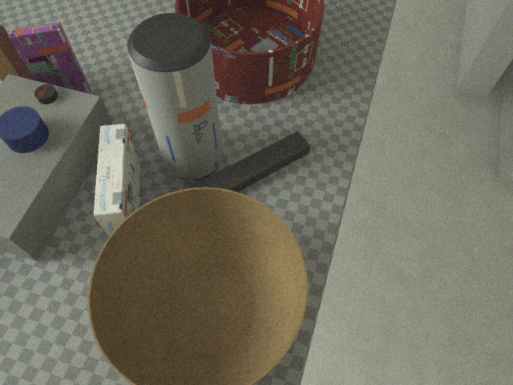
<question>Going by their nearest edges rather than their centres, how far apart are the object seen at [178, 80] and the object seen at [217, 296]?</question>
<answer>approx. 4.4 cm</answer>
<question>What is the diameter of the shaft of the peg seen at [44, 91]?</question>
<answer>approx. 1.7 cm</answer>
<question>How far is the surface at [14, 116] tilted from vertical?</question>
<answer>approx. 90 degrees</answer>
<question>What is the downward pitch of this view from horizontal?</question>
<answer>approx. 60 degrees</answer>
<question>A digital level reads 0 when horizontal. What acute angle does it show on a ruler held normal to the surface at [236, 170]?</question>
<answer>approx. 90 degrees</answer>
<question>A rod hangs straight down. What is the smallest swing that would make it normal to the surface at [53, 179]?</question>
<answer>approx. 89 degrees</answer>
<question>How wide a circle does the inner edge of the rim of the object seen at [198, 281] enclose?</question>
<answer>approx. 13.2 cm</answer>
